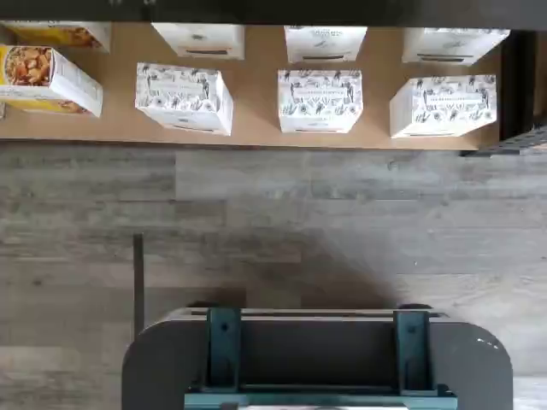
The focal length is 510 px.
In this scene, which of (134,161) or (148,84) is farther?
(134,161)

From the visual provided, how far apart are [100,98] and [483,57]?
0.698 meters

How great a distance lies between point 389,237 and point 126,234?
510 millimetres

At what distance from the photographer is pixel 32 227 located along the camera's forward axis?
1.011m

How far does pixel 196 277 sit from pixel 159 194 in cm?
17.6

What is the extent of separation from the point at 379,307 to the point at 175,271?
401mm

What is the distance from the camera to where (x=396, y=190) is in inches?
38.94

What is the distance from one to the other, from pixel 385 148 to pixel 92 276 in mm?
611

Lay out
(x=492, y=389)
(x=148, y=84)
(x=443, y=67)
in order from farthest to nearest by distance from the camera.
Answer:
(x=443, y=67), (x=148, y=84), (x=492, y=389)

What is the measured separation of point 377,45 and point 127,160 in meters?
0.518

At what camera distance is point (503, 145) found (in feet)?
2.854

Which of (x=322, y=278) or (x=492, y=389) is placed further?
(x=322, y=278)

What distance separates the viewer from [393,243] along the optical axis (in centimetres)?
98.8

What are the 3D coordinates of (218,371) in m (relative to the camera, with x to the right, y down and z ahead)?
(-0.078, 0.195, 0.643)

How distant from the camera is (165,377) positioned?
0.668 m

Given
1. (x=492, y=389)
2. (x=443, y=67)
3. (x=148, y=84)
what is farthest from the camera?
(x=443, y=67)

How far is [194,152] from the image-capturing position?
3.292 feet

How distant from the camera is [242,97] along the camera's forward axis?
37.09 inches

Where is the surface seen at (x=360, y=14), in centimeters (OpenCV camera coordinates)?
(5.4, -13.5, 35.2)

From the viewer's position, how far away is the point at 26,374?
3.325 ft

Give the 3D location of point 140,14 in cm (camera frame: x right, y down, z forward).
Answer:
(-9.2, -13.2, 34.2)

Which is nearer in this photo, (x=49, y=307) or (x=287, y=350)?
(x=287, y=350)

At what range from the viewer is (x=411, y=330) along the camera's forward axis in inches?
25.17
